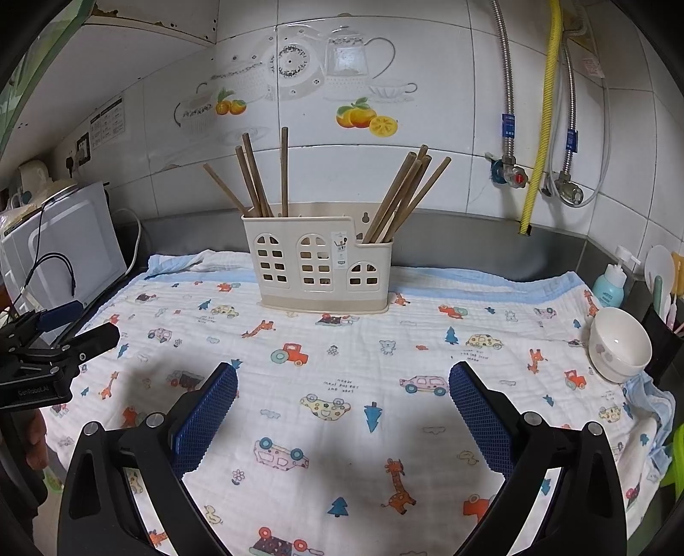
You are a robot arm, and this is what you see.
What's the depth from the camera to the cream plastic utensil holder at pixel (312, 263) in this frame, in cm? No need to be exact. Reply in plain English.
It's 33 centimeters away.
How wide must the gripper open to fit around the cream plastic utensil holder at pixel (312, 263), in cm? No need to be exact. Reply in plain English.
I'd put it at 19 centimeters.
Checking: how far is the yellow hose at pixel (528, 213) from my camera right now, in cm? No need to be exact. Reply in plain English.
About 38 centimeters.
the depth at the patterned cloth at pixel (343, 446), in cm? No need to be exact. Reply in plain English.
I'd say 21 centimeters.
